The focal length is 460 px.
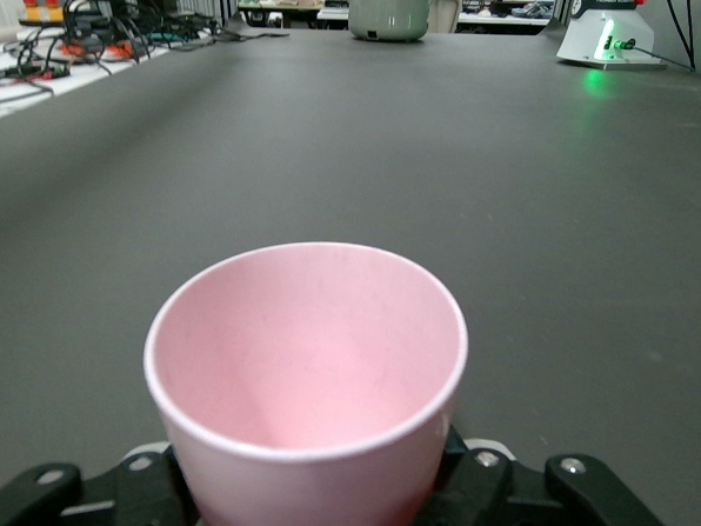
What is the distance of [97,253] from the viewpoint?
11.46 inches

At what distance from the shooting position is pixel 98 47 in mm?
1060

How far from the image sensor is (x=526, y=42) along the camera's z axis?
55.51 inches

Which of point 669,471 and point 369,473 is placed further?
point 669,471

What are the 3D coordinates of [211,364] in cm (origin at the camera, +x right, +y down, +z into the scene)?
(-3.9, 2.9, 12.9)

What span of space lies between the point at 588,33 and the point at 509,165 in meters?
0.789

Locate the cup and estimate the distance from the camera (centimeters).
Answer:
(309, 363), 15.2 centimeters

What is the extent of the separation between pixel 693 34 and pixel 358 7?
33.41 inches

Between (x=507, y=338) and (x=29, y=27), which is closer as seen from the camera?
(x=507, y=338)

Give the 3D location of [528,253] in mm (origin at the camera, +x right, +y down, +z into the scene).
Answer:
(118, -6, 299)

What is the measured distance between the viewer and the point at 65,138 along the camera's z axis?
1.645 feet

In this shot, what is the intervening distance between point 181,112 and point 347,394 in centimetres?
55.3

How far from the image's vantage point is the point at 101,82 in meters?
0.758

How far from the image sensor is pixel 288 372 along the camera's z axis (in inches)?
5.94

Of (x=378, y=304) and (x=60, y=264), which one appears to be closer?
(x=378, y=304)

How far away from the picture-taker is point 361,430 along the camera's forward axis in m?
0.156

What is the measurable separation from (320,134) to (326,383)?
0.412 m

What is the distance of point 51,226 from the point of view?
1.057 feet
